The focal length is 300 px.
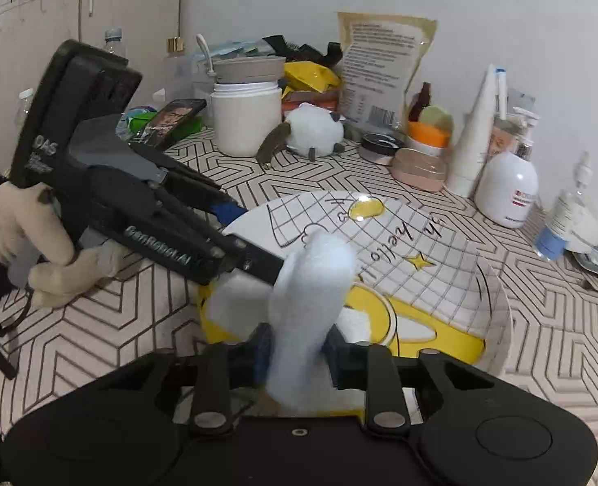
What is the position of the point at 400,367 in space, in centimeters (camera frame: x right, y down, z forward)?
(3.1, 3.8, 8.4)

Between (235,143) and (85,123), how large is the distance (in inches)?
10.74

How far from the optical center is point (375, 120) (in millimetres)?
430

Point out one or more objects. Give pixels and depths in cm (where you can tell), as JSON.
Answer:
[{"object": "white canister", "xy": [245, 114], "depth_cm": 35.8}, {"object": "white tissue", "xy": [312, 273]}]

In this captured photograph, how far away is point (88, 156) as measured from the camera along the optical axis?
0.128m

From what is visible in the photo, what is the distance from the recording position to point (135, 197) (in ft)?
0.433

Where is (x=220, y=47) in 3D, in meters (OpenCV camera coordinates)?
(-0.164, -0.418, 0.534)

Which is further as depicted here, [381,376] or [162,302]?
[162,302]

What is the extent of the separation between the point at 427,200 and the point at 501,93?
184 mm

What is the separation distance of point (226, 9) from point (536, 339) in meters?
1.018

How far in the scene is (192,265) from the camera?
13.6 cm

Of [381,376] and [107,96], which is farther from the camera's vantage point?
[107,96]

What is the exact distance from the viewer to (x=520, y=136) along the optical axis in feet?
0.898

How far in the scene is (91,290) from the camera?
19.9 centimetres

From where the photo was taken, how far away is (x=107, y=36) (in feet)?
1.160

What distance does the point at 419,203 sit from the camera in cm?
33.3

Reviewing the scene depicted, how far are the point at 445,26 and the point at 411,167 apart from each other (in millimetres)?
322

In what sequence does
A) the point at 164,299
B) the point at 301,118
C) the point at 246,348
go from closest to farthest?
the point at 246,348 → the point at 164,299 → the point at 301,118
